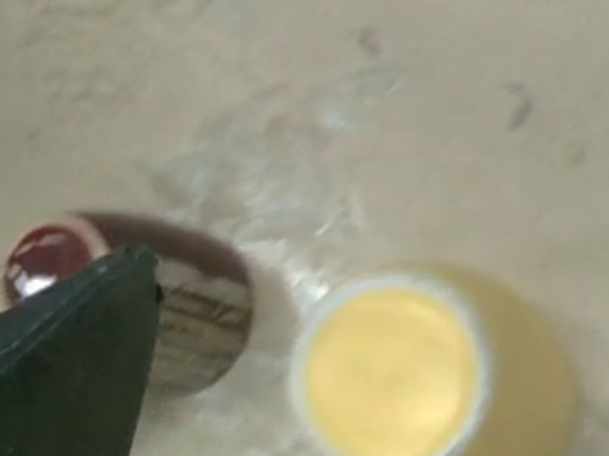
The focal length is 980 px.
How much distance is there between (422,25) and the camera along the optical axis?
0.392 metres

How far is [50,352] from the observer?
0.111m

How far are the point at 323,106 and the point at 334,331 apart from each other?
0.154 meters

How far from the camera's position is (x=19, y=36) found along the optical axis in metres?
0.464

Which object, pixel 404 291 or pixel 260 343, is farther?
pixel 260 343

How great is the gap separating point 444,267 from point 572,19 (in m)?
0.110

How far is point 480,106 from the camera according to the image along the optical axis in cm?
37.5

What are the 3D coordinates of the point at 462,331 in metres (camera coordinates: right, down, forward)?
(0.042, 0.027, 0.253)

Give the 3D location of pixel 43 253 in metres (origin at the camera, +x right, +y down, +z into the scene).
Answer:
(-0.083, 0.008, 0.326)

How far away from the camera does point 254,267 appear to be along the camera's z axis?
1.298 ft

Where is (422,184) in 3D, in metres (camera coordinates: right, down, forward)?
(0.047, -0.017, 0.378)

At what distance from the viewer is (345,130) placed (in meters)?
0.394

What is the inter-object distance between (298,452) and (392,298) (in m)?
0.131

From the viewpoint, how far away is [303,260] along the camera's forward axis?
389mm

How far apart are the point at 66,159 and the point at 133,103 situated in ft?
0.127

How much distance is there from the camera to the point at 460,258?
1.199 feet

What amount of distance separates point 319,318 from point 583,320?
121 millimetres

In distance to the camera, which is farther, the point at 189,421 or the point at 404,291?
the point at 189,421

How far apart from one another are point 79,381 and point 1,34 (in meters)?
0.384

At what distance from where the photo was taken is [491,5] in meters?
0.383
